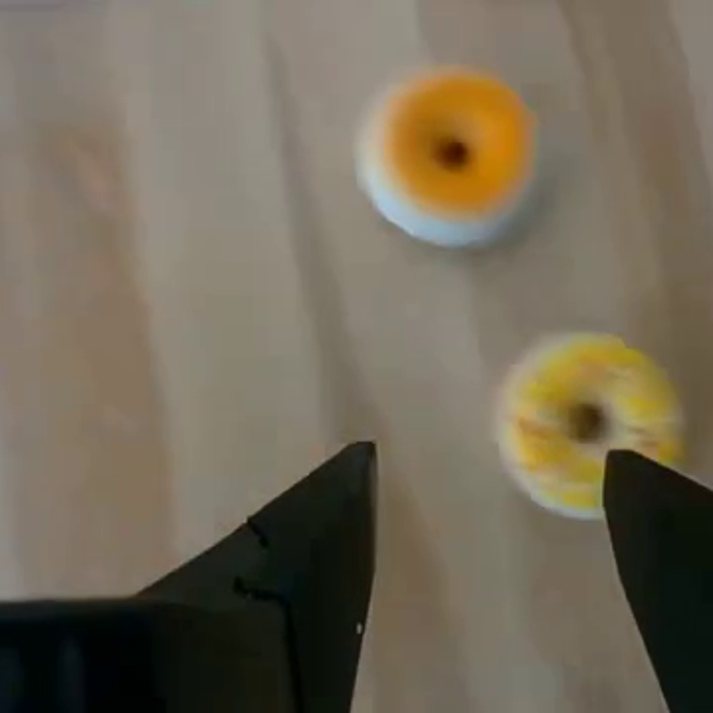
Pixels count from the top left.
Query: Sorting the yellow mini donut located at (587, 405) and the orange mini donut located at (446, 151) by pixel row counted from the top, largest first, which ends up first in the list: the yellow mini donut located at (587, 405) or the orange mini donut located at (446, 151)?
Result: the yellow mini donut
Query: Which way, leftward or rightward in the camera's view, must the yellow mini donut located at (587, 405) be slid to knock into the orange mini donut located at (446, 151)?
Result: leftward
Query: Rotating the picture 90 degrees counterclockwise, which would sit farther right, the orange mini donut located at (446, 151) or the yellow mini donut located at (587, 405)?
Result: the yellow mini donut
Query: From the camera's view, to catch the orange mini donut located at (446, 151) before it topples sideways into the yellow mini donut located at (587, 405), put the support on its left or right side?
Result: right
